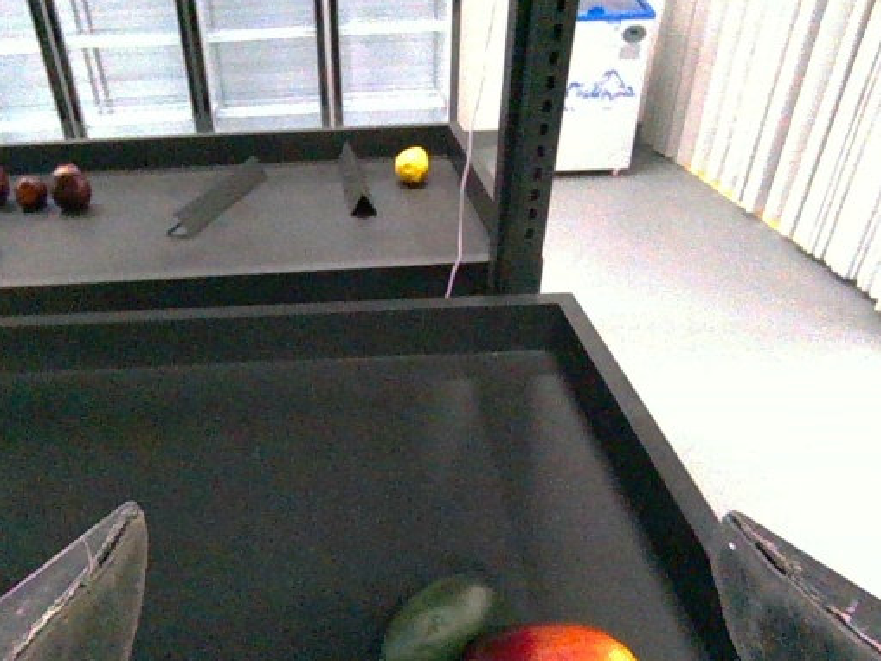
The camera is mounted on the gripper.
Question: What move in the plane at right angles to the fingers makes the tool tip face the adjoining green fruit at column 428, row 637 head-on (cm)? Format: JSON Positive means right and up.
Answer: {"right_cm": 3.1, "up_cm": -33.9}

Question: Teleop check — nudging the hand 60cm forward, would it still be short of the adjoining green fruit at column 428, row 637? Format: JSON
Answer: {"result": false}

